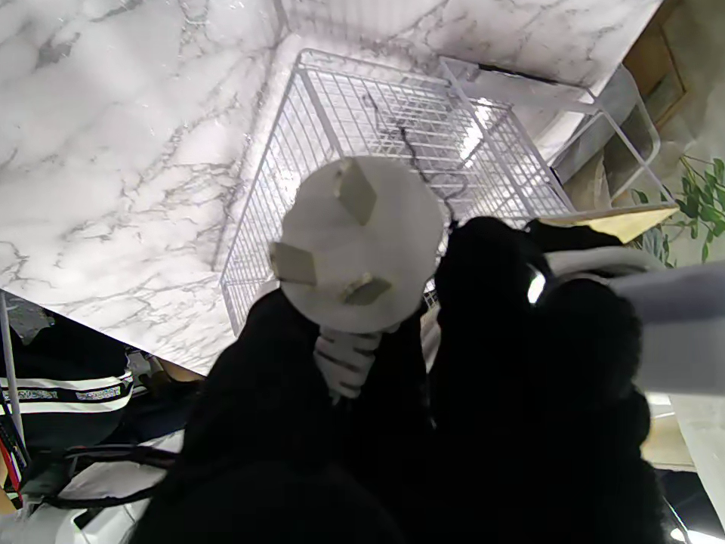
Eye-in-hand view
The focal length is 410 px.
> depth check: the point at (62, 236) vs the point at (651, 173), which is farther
point at (651, 173)
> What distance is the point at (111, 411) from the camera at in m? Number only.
1.134
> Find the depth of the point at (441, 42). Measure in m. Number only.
0.353
